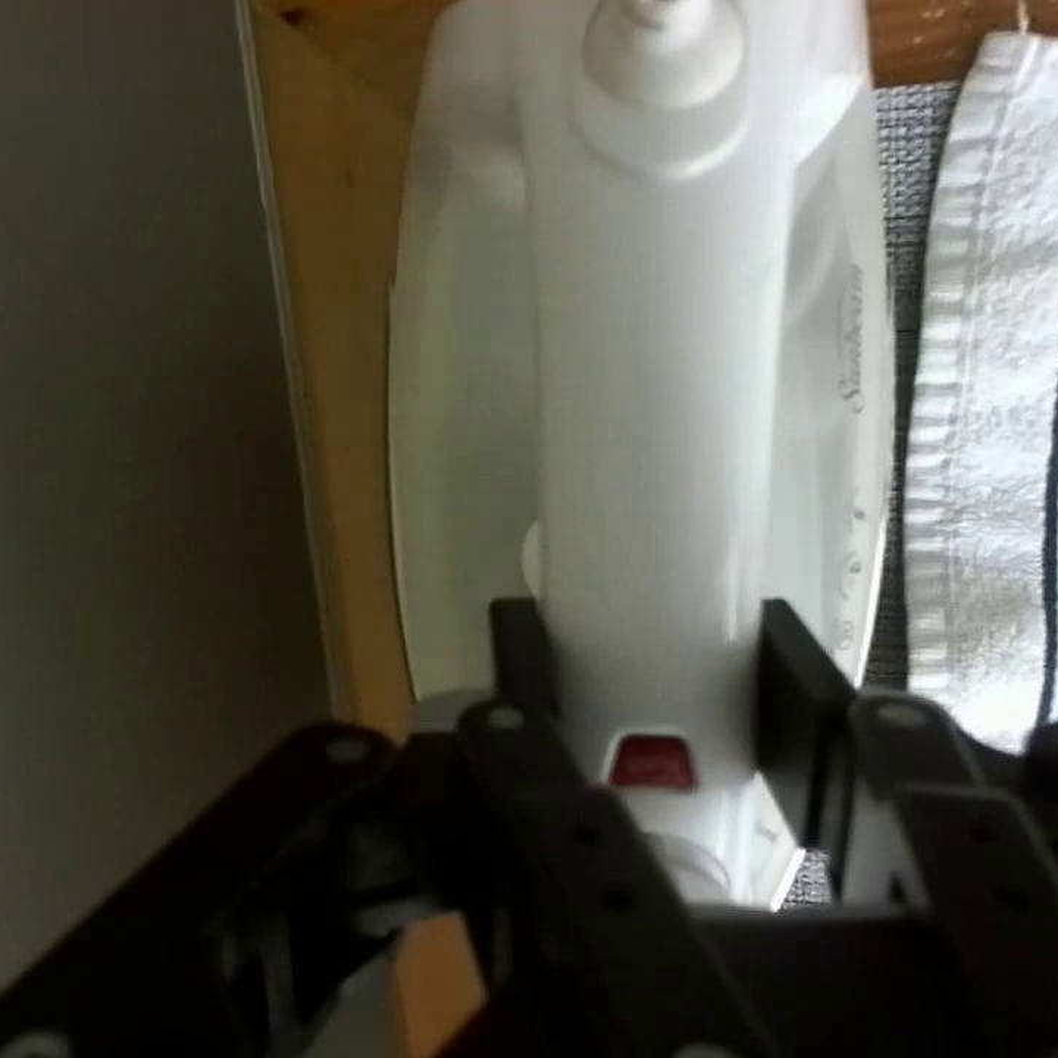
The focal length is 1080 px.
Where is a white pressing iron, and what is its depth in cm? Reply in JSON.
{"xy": [642, 401], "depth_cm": 14.4}
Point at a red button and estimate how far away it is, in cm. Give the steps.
Position in the image: (656, 754)
Edges: (613, 759), (690, 763)
Apparent size = √((690 - 613)² + (763 - 759)²) = 77 px
Real size ≈ 1.1 cm
Distance from the camera = focal length × real size / apparent size = 1080 × 1.1 / 77 = 15.4 cm
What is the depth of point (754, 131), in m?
0.139
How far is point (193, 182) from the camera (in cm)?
76.4
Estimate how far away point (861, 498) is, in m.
0.227
